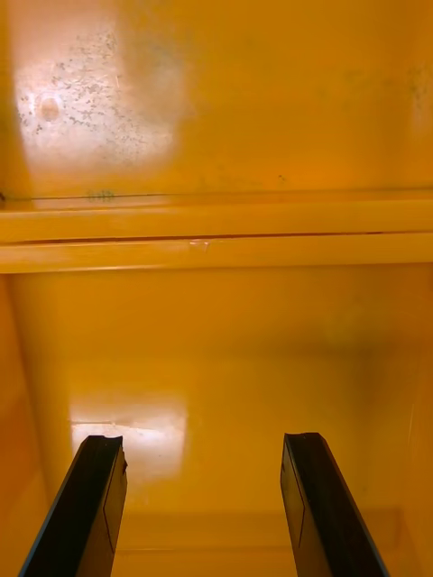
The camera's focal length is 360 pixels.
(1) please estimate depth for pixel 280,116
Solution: 222 millimetres
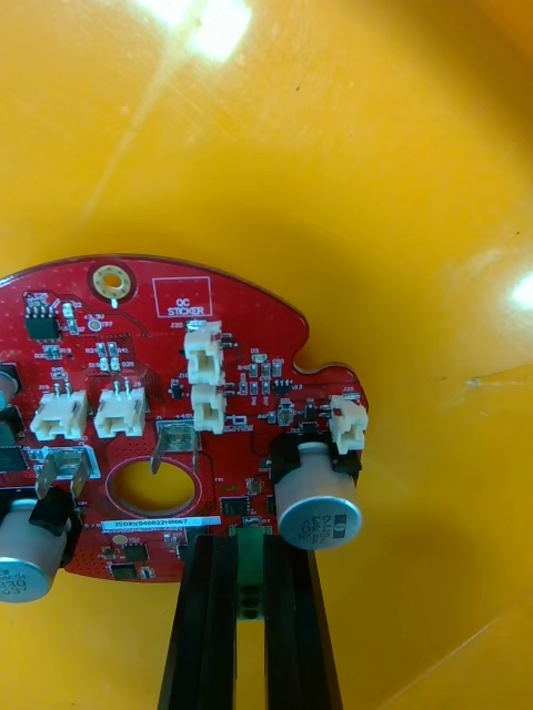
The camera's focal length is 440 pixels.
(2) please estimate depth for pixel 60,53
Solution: 71 millimetres
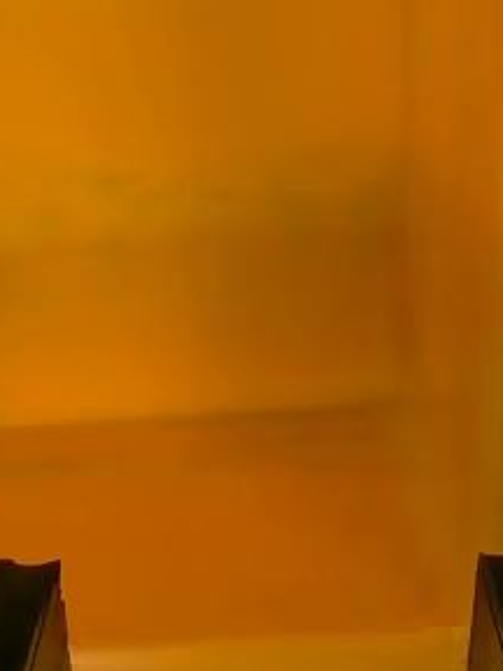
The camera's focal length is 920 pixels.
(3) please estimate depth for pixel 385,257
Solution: 222 millimetres
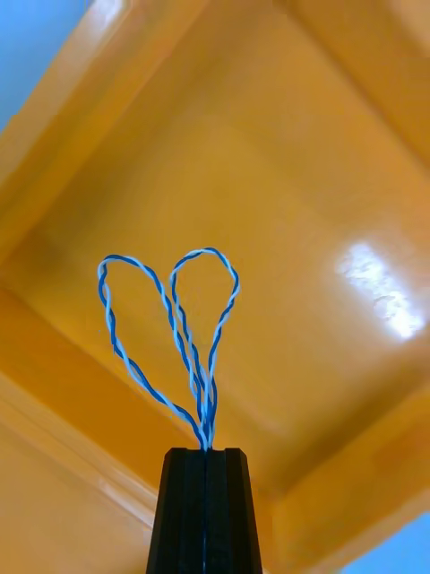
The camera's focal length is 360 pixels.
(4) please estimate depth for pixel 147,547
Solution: 335 millimetres
